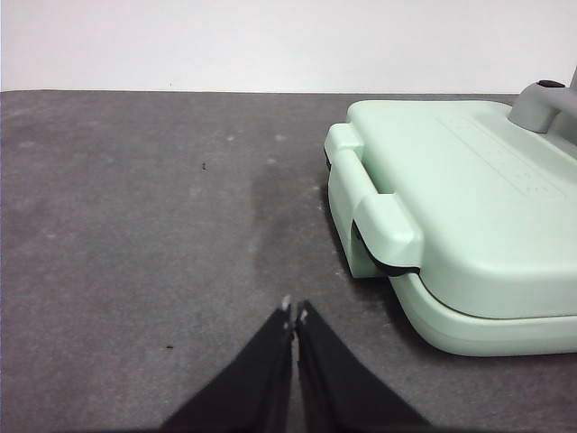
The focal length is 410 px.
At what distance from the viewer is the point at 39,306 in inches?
10.77

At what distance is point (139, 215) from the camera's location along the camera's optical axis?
367mm

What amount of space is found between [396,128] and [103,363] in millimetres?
268

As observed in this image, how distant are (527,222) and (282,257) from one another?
17.3 centimetres

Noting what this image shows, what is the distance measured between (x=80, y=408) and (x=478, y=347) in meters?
0.215

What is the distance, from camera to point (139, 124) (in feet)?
1.796

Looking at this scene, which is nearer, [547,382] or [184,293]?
[547,382]

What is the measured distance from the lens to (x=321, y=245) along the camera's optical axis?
341 millimetres

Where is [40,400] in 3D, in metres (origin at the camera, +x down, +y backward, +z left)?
(0.098, -0.218, 0.136)

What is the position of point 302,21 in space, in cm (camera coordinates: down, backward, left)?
(-30.5, -64.1, -1.1)

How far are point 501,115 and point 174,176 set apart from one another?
0.321 metres

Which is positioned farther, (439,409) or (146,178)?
(146,178)

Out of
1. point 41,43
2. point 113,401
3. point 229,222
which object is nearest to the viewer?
point 113,401

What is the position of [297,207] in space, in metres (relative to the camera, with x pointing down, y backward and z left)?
(-0.009, -0.388, -0.002)

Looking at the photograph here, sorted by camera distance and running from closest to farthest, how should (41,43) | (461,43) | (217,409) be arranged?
1. (217,409)
2. (41,43)
3. (461,43)

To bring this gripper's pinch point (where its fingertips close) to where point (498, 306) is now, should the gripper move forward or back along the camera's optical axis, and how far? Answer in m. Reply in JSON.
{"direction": "forward", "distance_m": 0.081}

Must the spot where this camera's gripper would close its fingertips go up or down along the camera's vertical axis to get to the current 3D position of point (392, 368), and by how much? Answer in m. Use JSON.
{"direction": "down", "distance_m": 0.061}

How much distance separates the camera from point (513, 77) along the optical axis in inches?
29.03

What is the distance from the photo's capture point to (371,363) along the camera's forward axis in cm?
24.6

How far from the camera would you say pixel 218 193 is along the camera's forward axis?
0.405 metres

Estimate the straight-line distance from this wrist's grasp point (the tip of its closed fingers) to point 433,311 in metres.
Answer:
0.124

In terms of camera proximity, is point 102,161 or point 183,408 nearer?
point 183,408

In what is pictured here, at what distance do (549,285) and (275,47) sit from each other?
0.571 metres

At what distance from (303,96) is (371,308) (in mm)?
475

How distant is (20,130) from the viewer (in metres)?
0.514

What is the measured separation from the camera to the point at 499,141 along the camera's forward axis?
316mm

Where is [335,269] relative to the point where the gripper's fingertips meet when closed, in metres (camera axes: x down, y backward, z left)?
(0.011, -0.193, -0.030)
